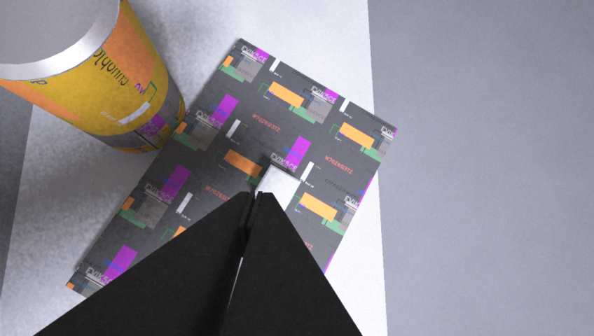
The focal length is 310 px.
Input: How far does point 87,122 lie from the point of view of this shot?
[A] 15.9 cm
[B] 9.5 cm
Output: [A] 15.9 cm
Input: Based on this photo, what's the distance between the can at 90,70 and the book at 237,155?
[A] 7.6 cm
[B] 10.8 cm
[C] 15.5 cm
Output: [B] 10.8 cm
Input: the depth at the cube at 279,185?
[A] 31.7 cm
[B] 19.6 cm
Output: [B] 19.6 cm
